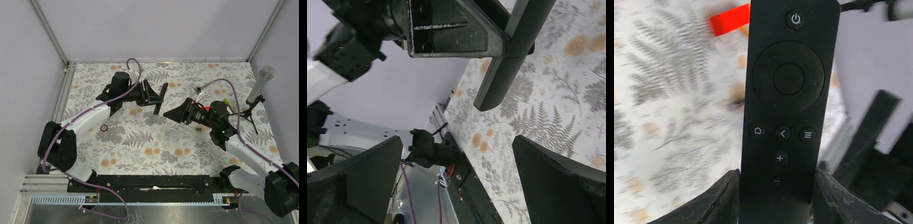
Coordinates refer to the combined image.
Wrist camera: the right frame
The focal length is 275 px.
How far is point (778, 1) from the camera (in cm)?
11.5
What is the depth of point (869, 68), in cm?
70.5
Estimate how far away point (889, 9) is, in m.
0.42
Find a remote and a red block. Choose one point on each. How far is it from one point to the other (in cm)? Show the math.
Remote: pixel (787, 101), depth ~ 12.7 cm
Red block: pixel (729, 19), depth ~ 36.4 cm
Gap in the image plane ~ 16.2 cm
Depth gap = 36.4 - 12.7 = 23.7 cm
Straight-line distance = sqrt(gap in the image plane**2 + depth gap**2) = sqrt(16.2**2 + 23.7**2) = 28.7 cm
